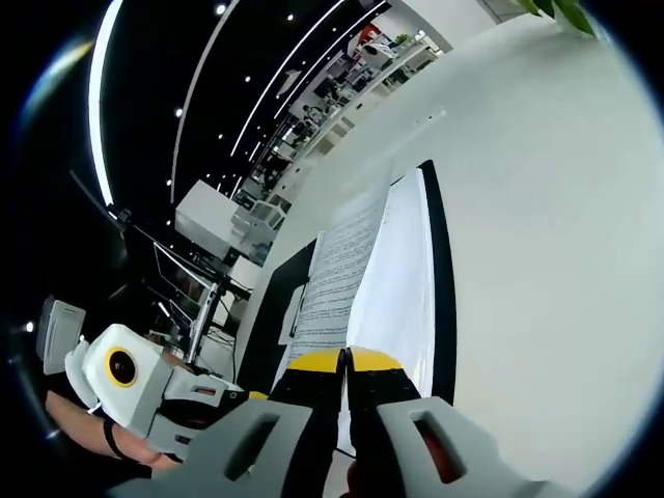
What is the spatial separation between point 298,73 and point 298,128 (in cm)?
174.8

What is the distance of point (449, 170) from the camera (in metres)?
0.216

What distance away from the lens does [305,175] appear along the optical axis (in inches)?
104.18

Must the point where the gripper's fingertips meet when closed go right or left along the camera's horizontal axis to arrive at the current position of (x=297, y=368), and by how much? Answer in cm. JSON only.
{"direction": "left", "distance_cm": 2.3}

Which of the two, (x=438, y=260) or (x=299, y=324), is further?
(x=299, y=324)

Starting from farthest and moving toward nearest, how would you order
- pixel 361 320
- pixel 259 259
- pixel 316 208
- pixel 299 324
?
pixel 259 259 → pixel 316 208 → pixel 299 324 → pixel 361 320

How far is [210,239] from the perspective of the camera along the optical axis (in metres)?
4.069

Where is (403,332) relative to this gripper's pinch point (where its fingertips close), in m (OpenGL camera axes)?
(0.042, 0.004, -0.023)

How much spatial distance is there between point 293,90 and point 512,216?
628.0 cm

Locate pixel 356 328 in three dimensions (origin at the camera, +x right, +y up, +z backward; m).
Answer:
(0.015, -0.069, -0.194)

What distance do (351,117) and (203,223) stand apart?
11.828ft

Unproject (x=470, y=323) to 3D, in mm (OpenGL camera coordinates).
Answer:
(85, -46, -121)

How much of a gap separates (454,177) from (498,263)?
11.9 centimetres

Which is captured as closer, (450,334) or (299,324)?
(450,334)

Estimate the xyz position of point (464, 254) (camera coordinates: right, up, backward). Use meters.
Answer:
(0.097, -0.001, -0.152)

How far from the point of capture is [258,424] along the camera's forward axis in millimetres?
49

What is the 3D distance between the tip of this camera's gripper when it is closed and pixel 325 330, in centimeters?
11.2

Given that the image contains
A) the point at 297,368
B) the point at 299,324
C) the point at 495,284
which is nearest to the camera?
the point at 297,368

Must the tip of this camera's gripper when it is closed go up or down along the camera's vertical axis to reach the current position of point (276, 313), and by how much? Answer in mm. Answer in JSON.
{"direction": "down", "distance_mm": 57}

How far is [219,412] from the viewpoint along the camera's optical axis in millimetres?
106

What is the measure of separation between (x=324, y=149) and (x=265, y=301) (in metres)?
2.861

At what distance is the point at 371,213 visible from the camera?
0.290 meters

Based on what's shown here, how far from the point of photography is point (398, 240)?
21.6cm

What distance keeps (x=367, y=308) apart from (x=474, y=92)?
385 mm

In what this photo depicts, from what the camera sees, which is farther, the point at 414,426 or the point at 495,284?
the point at 495,284

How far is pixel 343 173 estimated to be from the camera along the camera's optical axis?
0.563 meters

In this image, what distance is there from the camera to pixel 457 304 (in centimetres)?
13.7
